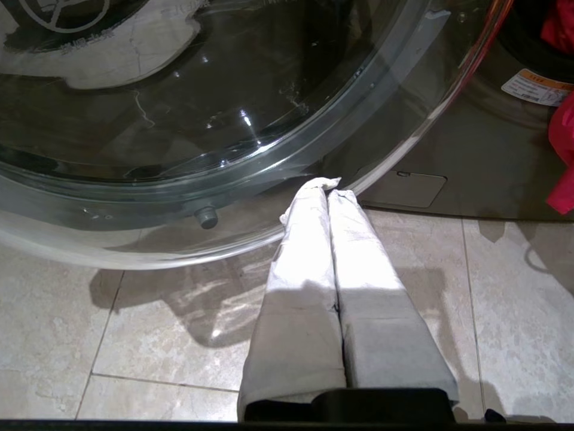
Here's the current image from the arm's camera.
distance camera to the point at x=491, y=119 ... 57.7 centimetres
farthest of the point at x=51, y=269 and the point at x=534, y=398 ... the point at x=51, y=269
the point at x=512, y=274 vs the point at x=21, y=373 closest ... the point at x=21, y=373
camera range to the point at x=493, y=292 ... 75.6 centimetres
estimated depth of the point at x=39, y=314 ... 72.5 centimetres
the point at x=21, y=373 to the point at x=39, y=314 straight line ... 10.5 centimetres
